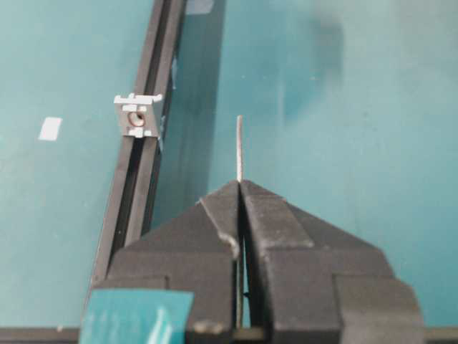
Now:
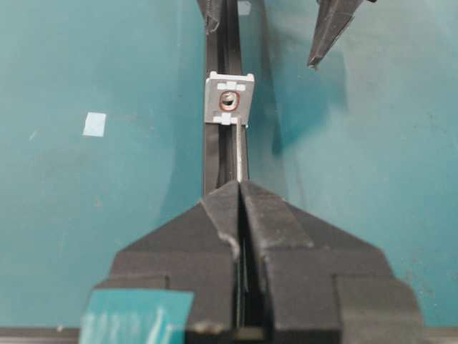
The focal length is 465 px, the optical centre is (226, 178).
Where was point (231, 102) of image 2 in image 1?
[141, 118]
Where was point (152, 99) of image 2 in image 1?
[103, 104]
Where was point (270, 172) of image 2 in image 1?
[196, 173]
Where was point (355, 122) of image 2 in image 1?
[288, 123]
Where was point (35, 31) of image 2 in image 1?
[10, 40]
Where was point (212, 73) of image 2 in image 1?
[116, 97]
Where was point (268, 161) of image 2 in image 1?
[196, 162]
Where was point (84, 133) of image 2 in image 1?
[40, 138]
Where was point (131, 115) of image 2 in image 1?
[82, 120]
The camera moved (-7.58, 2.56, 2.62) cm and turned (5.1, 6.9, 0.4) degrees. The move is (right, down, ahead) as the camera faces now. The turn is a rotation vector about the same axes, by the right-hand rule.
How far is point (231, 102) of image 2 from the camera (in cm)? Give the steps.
Same point in image 1: (141, 118)
Lens distortion: small
Corrected for the turn = (141, 118) rotated by (-5.1, -6.9, -0.4) degrees = (82, 159)
Shift in x = 82 - 231 = -149 px
Pixels from centre = 82 - 226 = -144 px
Depth = (focal length * move right - pixels from centre * move ahead) / shift = (465 * (-7.58) - (-144) * 2.62) / (-149) = (-3524.7 - (-377.28)) / (-149) = -3147.42 / (-149) = 21.1 cm
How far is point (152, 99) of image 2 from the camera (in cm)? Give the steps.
Same point in image 1: (103, 104)
Lens distortion: small
Corrected for the turn = (103, 104) rotated by (-5.1, -6.9, -0.4) degrees = (42, 145)
Shift in x = 42 - 152 = -110 px
Pixels from centre = 42 - 226 = -184 px
Depth = (focal length * move right - pixels from centre * move ahead) / shift = (465 * (-7.58) - (-184) * 2.62) / (-110) = (-3524.7 - (-482.08)) / (-110) = -3042.62 / (-110) = 27.7 cm
